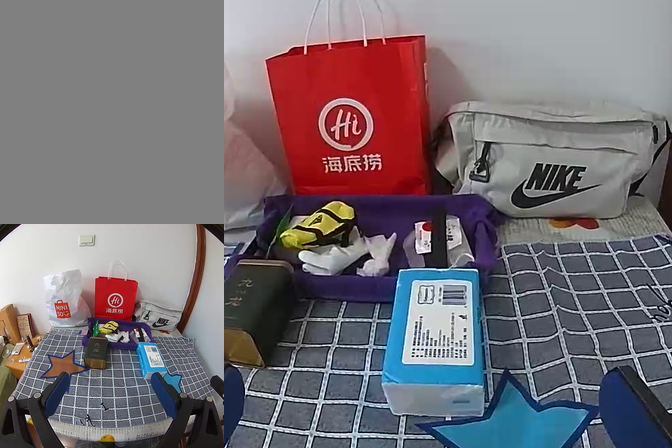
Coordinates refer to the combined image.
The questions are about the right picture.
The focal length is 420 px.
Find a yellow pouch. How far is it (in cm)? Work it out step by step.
Position in the image: (323, 223)
Endpoints: (284, 248), (354, 213)
Size in pixels = sqrt((354 - 284)**2 + (248 - 213)**2) = 78 px
True size ~ 10.8 cm
Depth = focal length * true size / size in pixels = 420 * 10.8 / 78 = 58.2 cm
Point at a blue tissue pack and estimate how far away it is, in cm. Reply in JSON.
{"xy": [435, 335], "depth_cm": 38.6}
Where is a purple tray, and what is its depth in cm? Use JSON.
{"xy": [333, 288], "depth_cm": 50.5}
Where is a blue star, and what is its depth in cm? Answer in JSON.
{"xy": [516, 447], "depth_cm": 33.6}
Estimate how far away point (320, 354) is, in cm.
44.3
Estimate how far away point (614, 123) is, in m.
0.588
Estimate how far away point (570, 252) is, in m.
0.574
